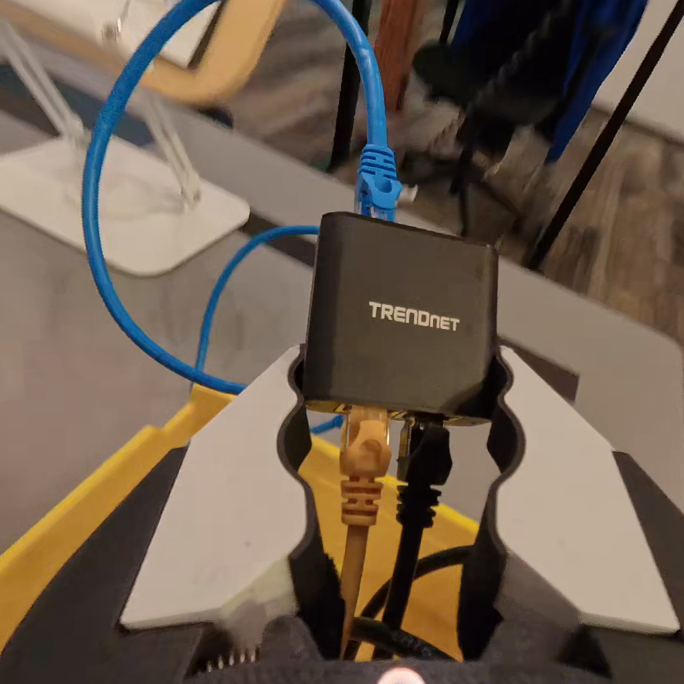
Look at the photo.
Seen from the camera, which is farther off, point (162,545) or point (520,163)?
point (520,163)

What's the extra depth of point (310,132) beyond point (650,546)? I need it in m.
2.32 m

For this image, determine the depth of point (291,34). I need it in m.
3.41 m

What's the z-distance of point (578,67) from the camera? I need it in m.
1.59 m

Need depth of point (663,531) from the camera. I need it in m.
0.06 m

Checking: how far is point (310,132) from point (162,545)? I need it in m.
2.54 m

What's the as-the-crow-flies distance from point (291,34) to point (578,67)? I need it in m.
2.42 m

